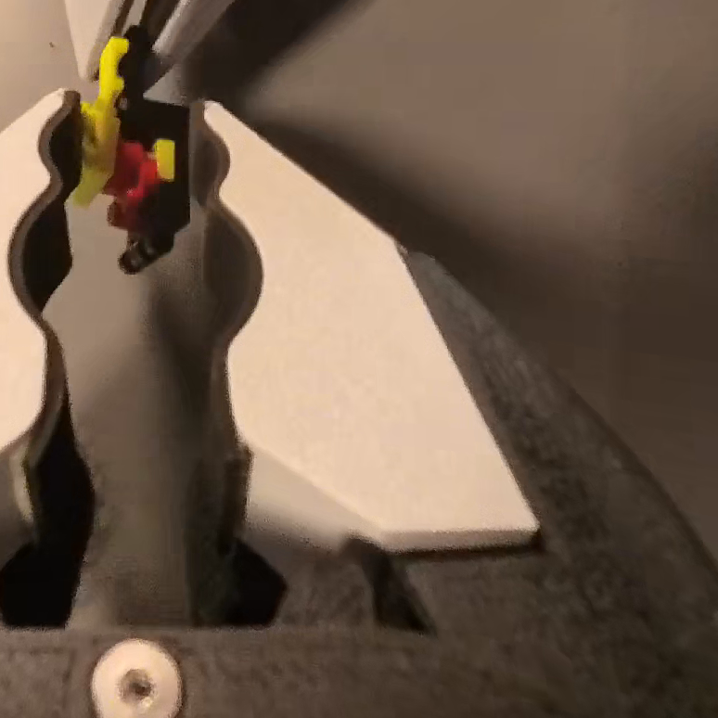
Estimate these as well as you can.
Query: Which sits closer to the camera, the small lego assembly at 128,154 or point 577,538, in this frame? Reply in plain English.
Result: That's point 577,538.
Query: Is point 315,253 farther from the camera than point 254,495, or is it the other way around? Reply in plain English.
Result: Point 315,253, it's more distant.
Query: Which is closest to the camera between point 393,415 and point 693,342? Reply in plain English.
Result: I'd say point 393,415.
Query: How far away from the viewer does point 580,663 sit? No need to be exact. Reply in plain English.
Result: Roughly 7 cm from the viewpoint.
